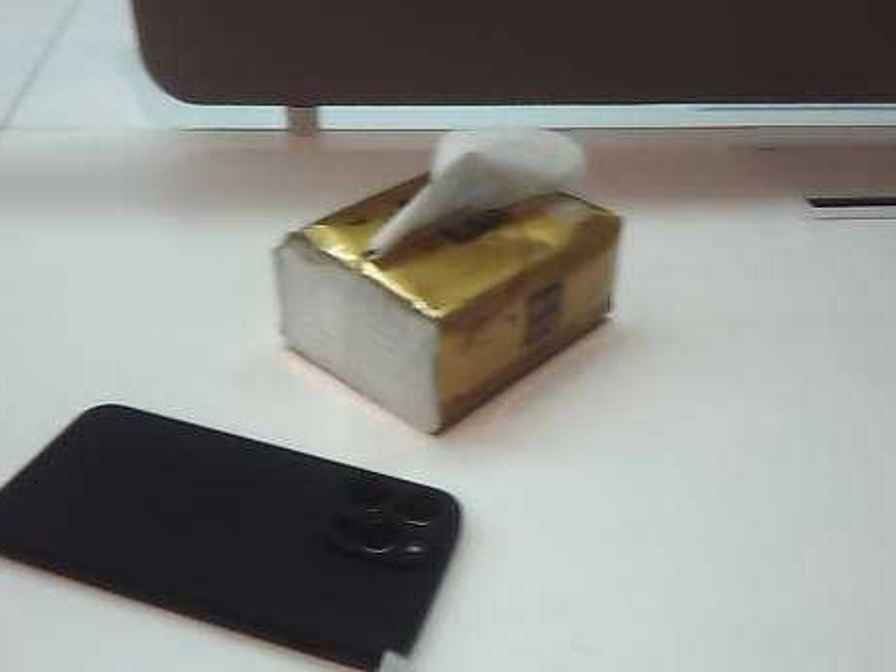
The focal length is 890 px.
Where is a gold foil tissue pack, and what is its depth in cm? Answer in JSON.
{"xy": [449, 298], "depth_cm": 35.2}
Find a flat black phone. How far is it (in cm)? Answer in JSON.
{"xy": [218, 528], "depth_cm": 31.6}
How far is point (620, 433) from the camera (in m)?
0.38
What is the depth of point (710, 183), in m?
0.60
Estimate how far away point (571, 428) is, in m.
0.39
